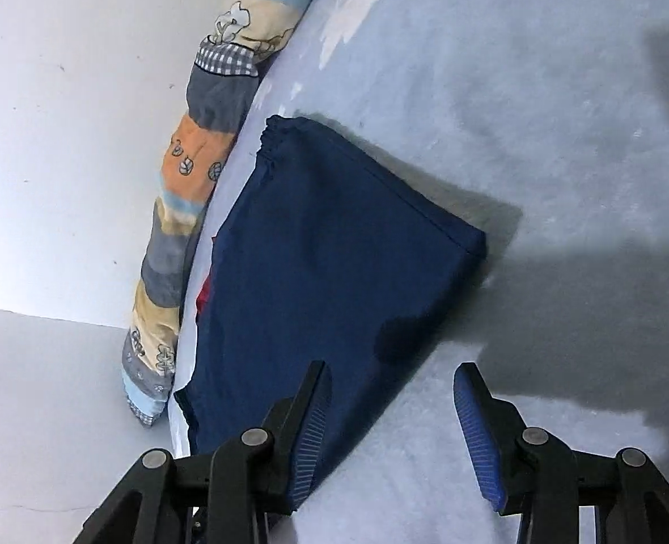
Q1. Please report the distance between the lens and point 477,261. Measure in cm.
A1. Around 12.6 cm

Q2. Does point 129,280 fall at a range of less than 200 cm from the camera? Return a boolean.
A2. True

Q3. What's the spatial distance between point 373,311 and point 129,280 in cm?
A3. Around 142.6 cm

Q4. What's the distance to point 373,311 from the camera position in cm?
A4. Around 16.8 cm

Q5. Compute the norm of the vector from point 518,304 to point 580,171. Measure in cm.
A5. Around 5.4 cm

